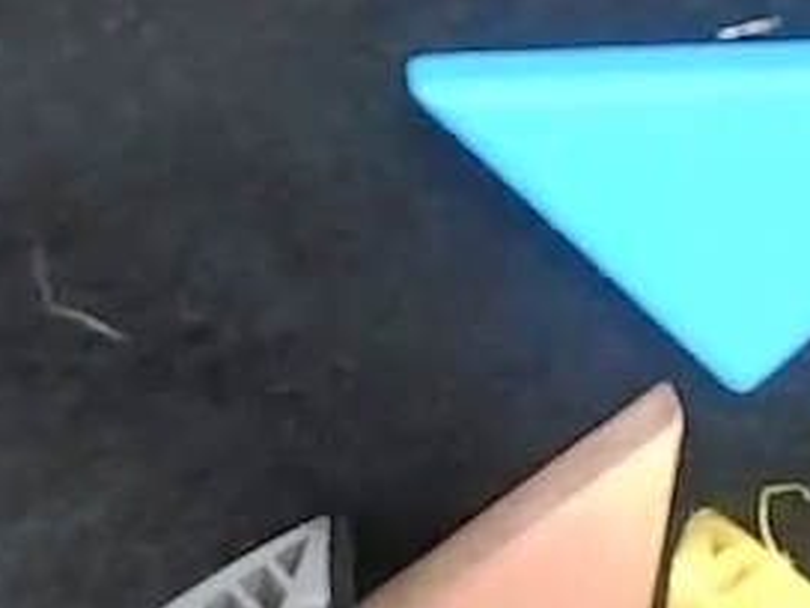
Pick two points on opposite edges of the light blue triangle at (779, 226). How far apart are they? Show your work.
Real size ≈ 2.8 cm
Endpoints: (759, 22), (792, 354)
Size in the image = sqrt((792 - 759)^2 + (354 - 22)^2) = 334 px
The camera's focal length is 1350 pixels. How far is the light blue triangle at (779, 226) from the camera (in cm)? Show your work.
Depth = focal length * real size / size in the image = 1350 * 2.8 / 334 = 11.3 cm
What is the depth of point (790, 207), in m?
0.111
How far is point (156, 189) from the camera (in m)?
0.114
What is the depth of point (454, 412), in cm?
12.4
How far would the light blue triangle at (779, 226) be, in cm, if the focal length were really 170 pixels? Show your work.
Depth = focal length * real size / size in the image = 170 * 2.8 / 334 = 1.4 cm
